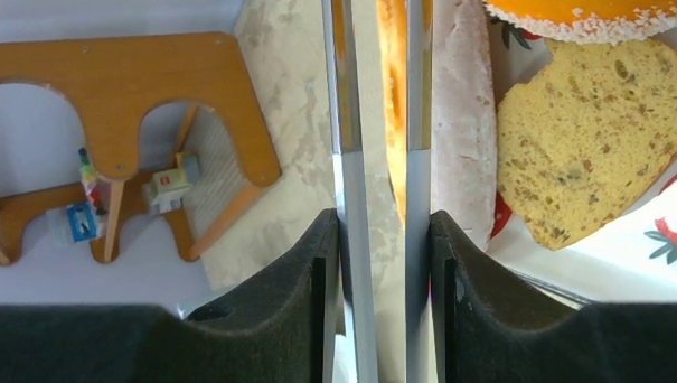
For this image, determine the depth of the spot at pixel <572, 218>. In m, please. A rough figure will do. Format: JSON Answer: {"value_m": 0.22}
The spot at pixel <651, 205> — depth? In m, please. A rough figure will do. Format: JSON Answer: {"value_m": 0.21}
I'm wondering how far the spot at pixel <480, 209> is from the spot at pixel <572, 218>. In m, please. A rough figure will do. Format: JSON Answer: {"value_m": 0.05}
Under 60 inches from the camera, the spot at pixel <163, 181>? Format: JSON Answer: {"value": true}
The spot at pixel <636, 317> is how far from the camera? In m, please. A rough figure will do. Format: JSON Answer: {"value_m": 0.03}
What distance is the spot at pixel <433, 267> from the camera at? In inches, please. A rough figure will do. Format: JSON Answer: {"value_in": 5}
